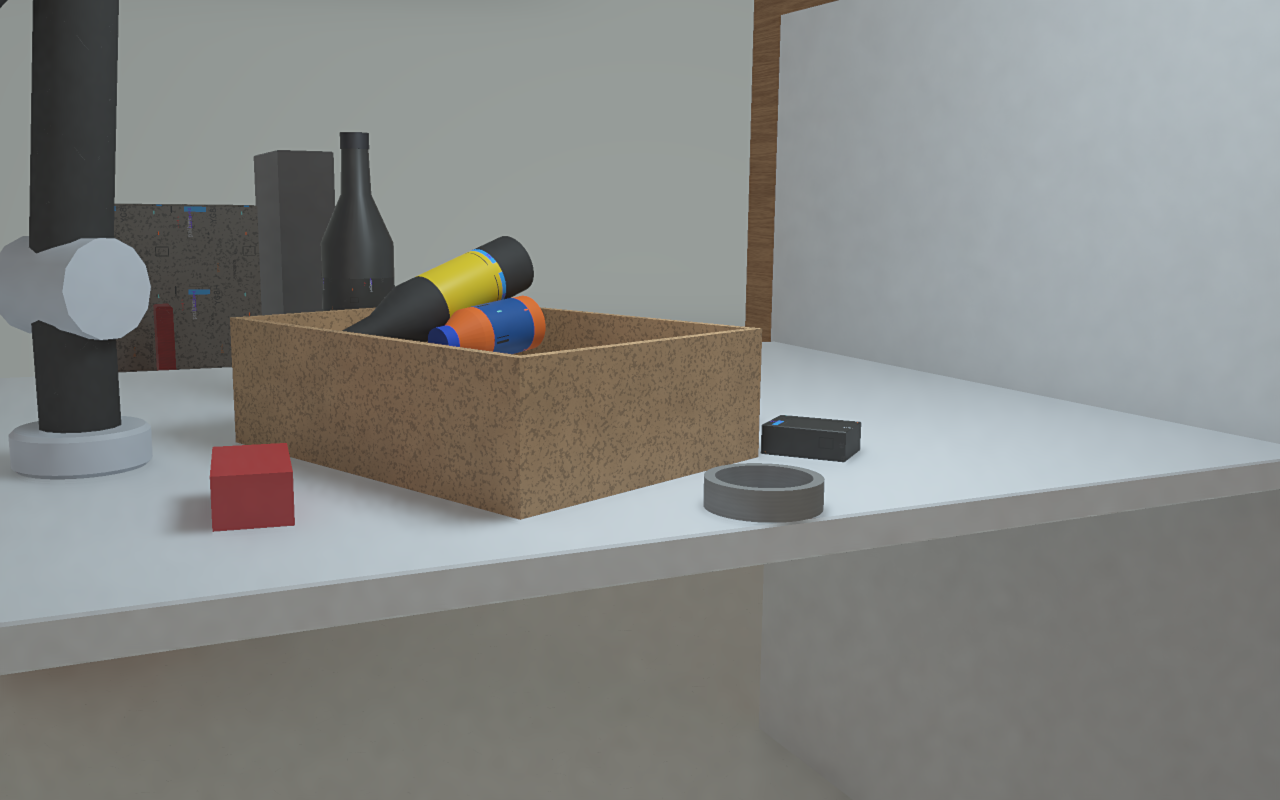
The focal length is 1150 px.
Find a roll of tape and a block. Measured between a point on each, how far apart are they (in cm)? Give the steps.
Roll of tape: at (763, 499), depth ≈ 84.6 cm
Block: at (251, 487), depth ≈ 81.1 cm
Difference across the image ≈ 36.4 cm
Depth difference = 84.6 - 81.1 = 3.5 cm
Straight-line distance = √(difference across the image² + depth difference²) = √(36.4² + 3.5²) = 36.6 cm
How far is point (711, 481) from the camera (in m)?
0.871
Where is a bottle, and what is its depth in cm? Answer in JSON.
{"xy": [494, 327], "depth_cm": 107.8}
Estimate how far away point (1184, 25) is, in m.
1.230
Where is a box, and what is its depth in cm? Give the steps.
Location: (811, 438)
Edges: (761, 434), (860, 442)
Apparent size = √((860 - 761)² + (442 - 434)²) = 99 px
Real size ≈ 9.2 cm
Distance = focal length × real size / apparent size = 1150 × 9.2 / 99 = 106.9 cm
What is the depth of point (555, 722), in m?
2.134
